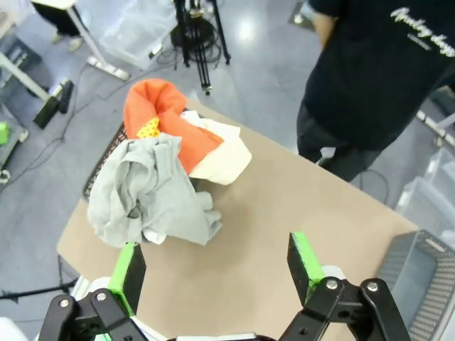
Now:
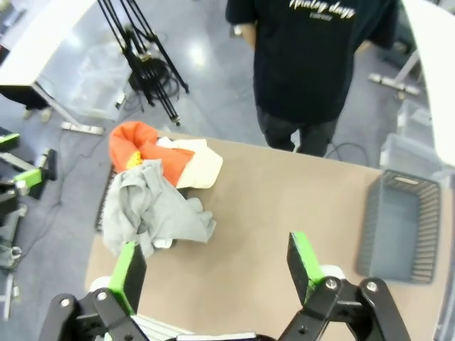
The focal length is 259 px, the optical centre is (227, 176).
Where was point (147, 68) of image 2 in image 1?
[194, 26]
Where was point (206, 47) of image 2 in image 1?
[261, 25]
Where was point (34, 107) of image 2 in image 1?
[66, 33]
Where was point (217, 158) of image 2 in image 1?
[246, 153]
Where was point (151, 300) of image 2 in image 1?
hidden
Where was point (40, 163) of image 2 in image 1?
[54, 92]
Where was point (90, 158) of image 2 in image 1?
[107, 101]
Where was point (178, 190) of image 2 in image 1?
[191, 179]
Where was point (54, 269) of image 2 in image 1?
[37, 204]
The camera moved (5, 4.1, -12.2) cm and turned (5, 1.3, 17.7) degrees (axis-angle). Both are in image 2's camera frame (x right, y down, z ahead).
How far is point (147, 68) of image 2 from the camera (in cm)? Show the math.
Same point in image 1: (194, 26)
Lens distortion: too large to triangulate
Depth ~ 133.5 cm
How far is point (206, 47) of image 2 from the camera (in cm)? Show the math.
Same point in image 1: (261, 25)
Lens distortion: too large to triangulate
Depth ~ 207.9 cm
